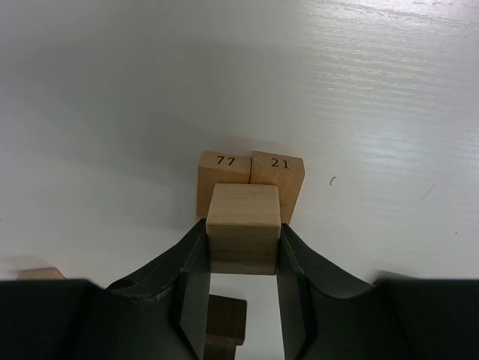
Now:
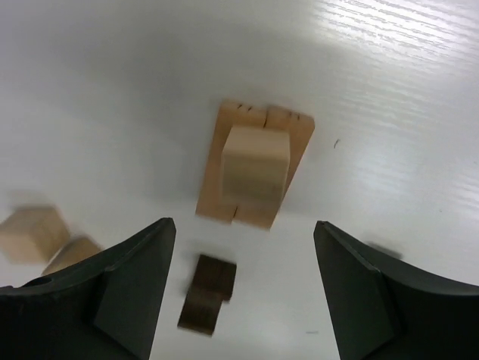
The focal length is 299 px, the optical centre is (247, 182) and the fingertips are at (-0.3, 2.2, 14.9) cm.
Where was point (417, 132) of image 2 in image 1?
[417, 160]
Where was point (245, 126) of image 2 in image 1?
[229, 184]
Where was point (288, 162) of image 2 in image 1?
[279, 224]
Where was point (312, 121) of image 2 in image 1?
[301, 165]
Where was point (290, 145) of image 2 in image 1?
[280, 201]
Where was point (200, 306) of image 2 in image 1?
[216, 345]
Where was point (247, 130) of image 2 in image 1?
[231, 189]
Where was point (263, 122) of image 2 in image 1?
[248, 177]
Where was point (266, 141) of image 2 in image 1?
[252, 203]
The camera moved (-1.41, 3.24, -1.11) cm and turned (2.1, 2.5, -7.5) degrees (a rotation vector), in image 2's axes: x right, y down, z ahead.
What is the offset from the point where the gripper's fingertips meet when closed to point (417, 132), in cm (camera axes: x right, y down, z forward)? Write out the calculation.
In image 1: (417, 160)
Lens distortion: small
With the camera's turn undone = (417, 160) rotated by (-2.1, -2.5, 7.5) degrees = (401, 192)
Disparity in y = 192 - 132 = 60 px
Pixels from centre = 192 - 182 = 10 px
Depth = (focal length * move down - pixels from centre * move ahead) / disparity = (299 * 3.24 - 10 * (-1.11)) / 60 = (968.76 - (-11.1)) / 60 = 979.86 / 60 = 16.3 cm
Right of the camera ~ 9.4 cm
Down from the camera ~ -2.8 cm
Offset = (right, down, depth) - fingertips = (9.4, -2.8, 16.3) - (-0.3, 2.2, 14.9) = (9.7, -5.0, 1.4) cm
Between the fingers? no
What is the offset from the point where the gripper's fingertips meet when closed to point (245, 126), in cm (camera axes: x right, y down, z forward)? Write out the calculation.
In image 1: (229, 184)
Lens distortion: small
With the camera's turn undone = (229, 184) rotated by (-2.1, -2.5, 7.5) degrees = (215, 192)
Disparity in y = 192 - 126 = 66 px
Pixels from centre = 192 - 182 = 10 px
Depth = (focal length * move down - pixels from centre * move ahead) / disparity = (299 * 3.24 - 10 * (-1.11)) / 66 = (968.76 - (-11.1)) / 66 = 979.86 / 66 = 14.8 cm
Right of the camera = (x - centre x) * depth / focal length = (245 - 247) * 14.8 / 299 = -0.1 cm
Down from the camera = (y - centre y) * depth / focal length = (126 - 182) * 14.8 / 299 = -2.8 cm
Offset = (right, down, depth) - fingertips = (-0.1, -2.8, 14.8) - (-0.3, 2.2, 14.9) = (0.2, -5.0, -0.1) cm
Between the fingers? no
